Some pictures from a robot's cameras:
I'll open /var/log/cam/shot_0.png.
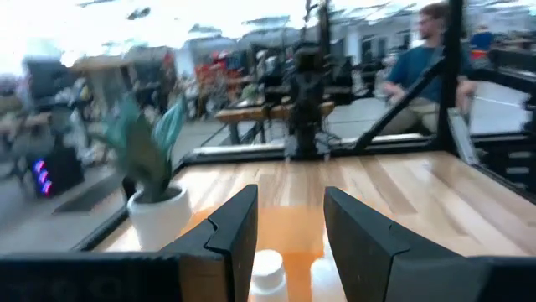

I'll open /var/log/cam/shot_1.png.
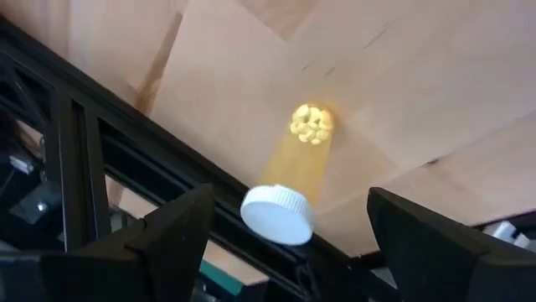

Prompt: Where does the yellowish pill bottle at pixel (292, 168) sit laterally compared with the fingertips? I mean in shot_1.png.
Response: Left: 0.1 cm.

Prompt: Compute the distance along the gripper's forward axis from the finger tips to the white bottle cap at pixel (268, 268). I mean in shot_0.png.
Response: 12.0 cm.

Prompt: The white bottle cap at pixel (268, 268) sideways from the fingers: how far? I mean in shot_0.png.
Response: Left: 1.2 cm.

